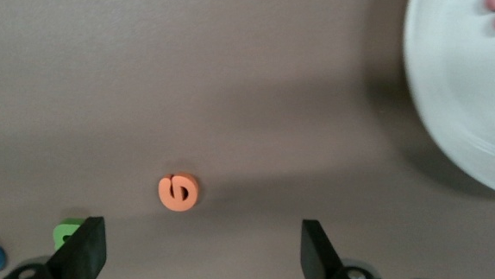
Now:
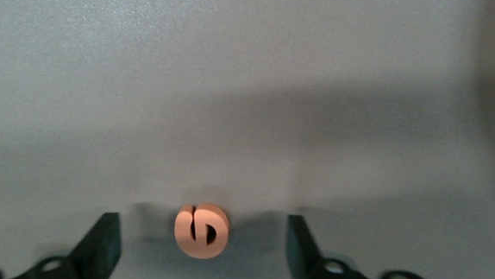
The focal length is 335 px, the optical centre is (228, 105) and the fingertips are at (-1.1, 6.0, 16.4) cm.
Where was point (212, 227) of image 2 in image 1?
[185, 188]
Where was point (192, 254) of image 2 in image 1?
[172, 207]
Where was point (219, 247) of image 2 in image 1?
[191, 202]
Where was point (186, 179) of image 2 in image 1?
[167, 155]
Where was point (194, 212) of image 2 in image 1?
[172, 178]
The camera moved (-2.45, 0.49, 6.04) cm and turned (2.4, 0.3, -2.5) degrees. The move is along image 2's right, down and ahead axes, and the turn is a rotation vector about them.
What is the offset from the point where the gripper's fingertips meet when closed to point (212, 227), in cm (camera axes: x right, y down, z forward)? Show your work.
In image 1: (185, 188)
Lens distortion: small
With the camera's turn undone = (185, 188) rotated by (-2.4, -0.3, 2.5) degrees = (179, 201)
Shift in x = 179 - 212 = -33 px
Pixels from centre = 179 - 228 = -49 px
Depth = (focal length × move right - pixels from centre × move ahead) / shift = (335 × (-2.45) - (-49) × 6.04) / (-33) = (-820.75 - (-295.96)) / (-33) = -524.79 / (-33) = 15.9 cm
Right of the camera = (x - centre x) × depth / focal length = (212 - 228) × 15.9 / 335 = -0.8 cm
Down from the camera = (y - centre y) × depth / focal length = (227 - 105) × 15.9 / 335 = 5.8 cm
From the fingertips = (right, down, depth) - fingertips = (-0.8, 5.8, 15.9) - (-1.1, 6.0, 16.4) = (0.3, -0.2, -0.5) cm
Between the fingers? yes
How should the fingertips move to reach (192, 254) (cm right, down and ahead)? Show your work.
In image 1: (172, 207)
Lens distortion: small
With the camera's turn undone = (172, 207) rotated by (-2.4, -0.3, 2.5) degrees = (165, 220)
Shift in y = 220 - 254 = -34 px
Pixels from centre = 220 - 105 = 115 px
Depth = (focal length × move down - pixels from centre × move ahead) / shift = (335 × 0.49 - 115 × 6.04) / (-34) = (164.15 - 694.6) / (-34) = -530.45 / (-34) = 15.6 cm
Right of the camera = (x - centre x) × depth / focal length = (192 - 228) × 15.6 / 335 = -1.7 cm
Down from the camera = (y - centre y) × depth / focal length = (254 - 105) × 15.6 / 335 = 6.9 cm
From the fingertips = (right, down, depth) - fingertips = (-1.7, 6.9, 15.6) - (-1.1, 6.0, 16.4) = (-0.6, 0.9, -0.8) cm
Between the fingers? yes
